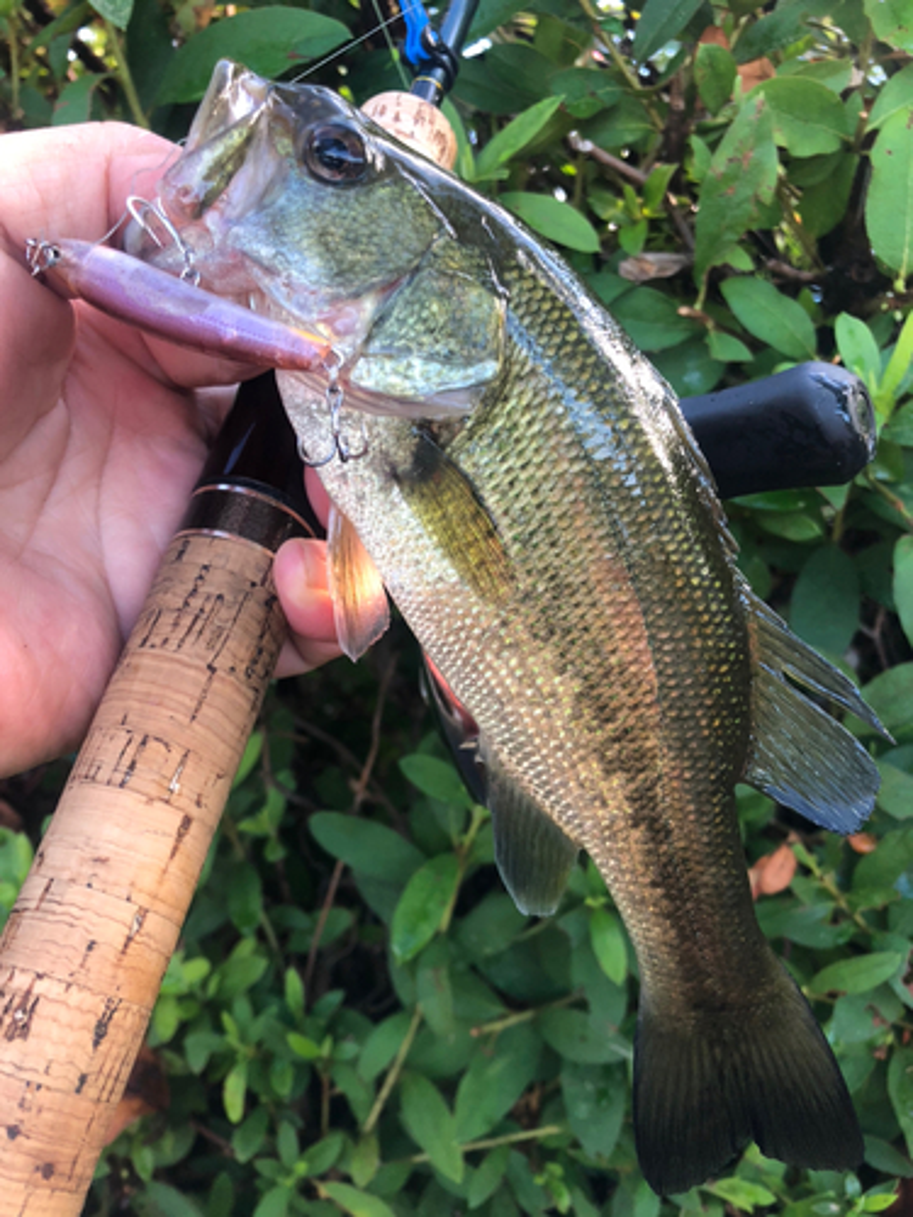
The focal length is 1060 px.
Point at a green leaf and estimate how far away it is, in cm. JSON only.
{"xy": [249, 47], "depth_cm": 29.6}
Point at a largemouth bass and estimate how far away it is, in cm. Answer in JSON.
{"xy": [549, 582], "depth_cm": 21.8}
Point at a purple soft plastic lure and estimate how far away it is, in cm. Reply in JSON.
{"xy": [171, 305], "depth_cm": 18.1}
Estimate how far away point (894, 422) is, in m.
0.301
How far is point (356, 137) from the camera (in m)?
0.215
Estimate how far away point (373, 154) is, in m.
0.217
